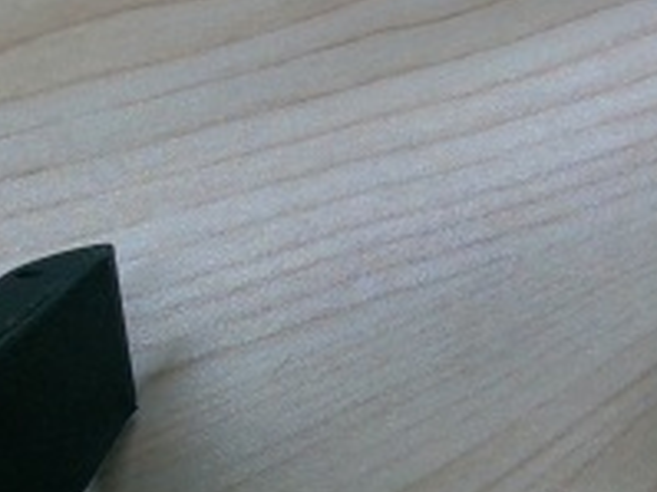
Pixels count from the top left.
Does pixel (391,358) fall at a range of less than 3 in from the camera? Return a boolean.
false
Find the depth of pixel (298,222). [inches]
4.8
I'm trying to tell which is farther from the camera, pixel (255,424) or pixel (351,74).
pixel (351,74)
